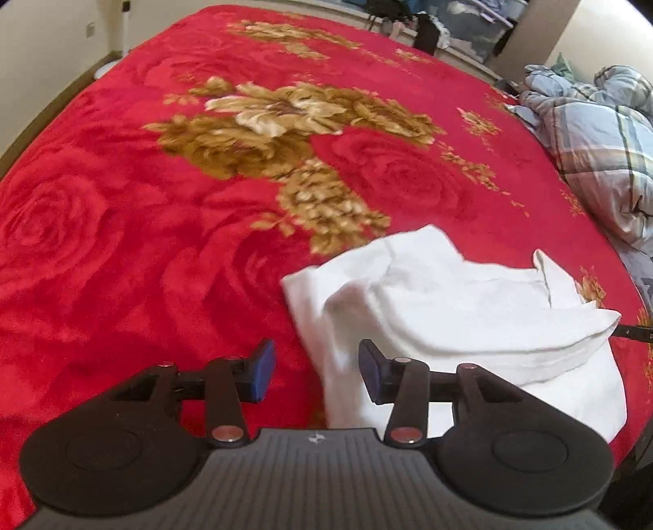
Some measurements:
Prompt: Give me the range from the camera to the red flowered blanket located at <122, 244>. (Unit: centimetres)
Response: 20.9 centimeters

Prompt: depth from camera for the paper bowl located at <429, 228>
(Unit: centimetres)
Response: can't see any paper bowl

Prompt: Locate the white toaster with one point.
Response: not in frame

